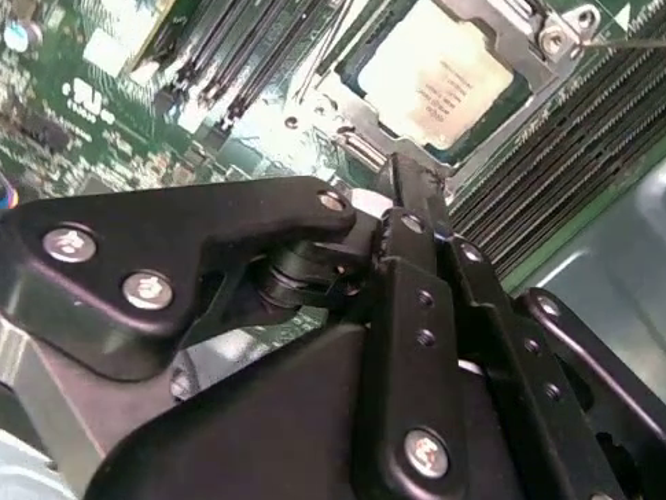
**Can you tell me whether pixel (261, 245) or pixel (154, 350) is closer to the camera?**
pixel (154, 350)

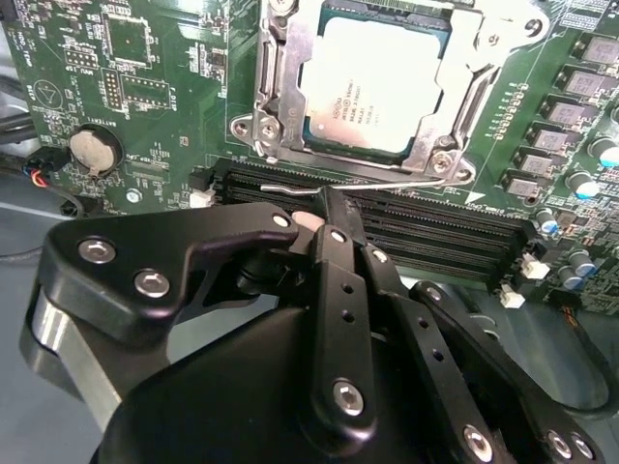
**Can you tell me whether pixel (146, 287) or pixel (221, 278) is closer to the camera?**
pixel (146, 287)

